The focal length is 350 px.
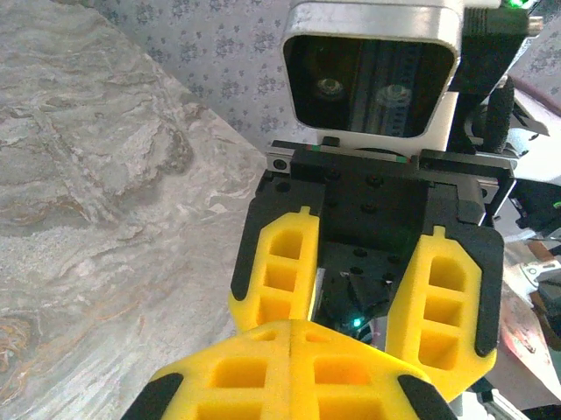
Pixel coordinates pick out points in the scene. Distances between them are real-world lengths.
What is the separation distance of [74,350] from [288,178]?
1.079ft

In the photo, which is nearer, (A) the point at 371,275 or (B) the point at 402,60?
(B) the point at 402,60

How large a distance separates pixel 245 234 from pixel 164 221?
1.346 ft

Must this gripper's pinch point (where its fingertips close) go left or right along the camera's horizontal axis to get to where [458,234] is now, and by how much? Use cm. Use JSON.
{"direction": "right", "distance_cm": 5.7}

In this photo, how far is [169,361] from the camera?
39.7 centimetres

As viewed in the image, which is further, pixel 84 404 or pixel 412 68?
pixel 84 404

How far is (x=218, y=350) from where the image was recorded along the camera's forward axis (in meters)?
0.073

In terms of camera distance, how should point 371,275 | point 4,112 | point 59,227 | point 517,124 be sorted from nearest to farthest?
point 371,275
point 517,124
point 59,227
point 4,112

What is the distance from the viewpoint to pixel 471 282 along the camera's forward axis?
0.354 ft

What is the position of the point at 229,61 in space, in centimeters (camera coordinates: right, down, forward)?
(-12.0, -32.1, 73.7)

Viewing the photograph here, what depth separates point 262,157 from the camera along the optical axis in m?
0.757

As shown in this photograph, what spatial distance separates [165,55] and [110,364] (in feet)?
2.154

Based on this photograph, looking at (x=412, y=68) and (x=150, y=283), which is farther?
(x=150, y=283)

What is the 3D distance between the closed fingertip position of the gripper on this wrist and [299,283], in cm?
2.3

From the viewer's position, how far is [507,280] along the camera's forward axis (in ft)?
4.333

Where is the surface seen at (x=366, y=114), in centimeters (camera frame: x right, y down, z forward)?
(2.7, -3.1, 11.2)

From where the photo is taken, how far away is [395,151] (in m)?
0.140

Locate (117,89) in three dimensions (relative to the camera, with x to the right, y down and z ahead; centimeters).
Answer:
(-28.8, -20.9, 58.9)

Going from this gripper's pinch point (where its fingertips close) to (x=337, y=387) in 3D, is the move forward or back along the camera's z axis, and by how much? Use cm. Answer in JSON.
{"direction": "back", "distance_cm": 3.3}

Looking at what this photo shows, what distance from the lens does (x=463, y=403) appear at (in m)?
0.737

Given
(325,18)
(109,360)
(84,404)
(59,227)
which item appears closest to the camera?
(325,18)

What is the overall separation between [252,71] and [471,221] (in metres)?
0.703

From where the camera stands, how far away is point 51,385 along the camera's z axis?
0.318 meters

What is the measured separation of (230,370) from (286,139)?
2.492 feet

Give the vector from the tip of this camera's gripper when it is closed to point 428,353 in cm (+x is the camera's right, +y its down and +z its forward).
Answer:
(4.5, 1.1, 1.7)

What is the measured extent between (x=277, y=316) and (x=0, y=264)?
0.367 metres

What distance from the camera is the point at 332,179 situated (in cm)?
13.5
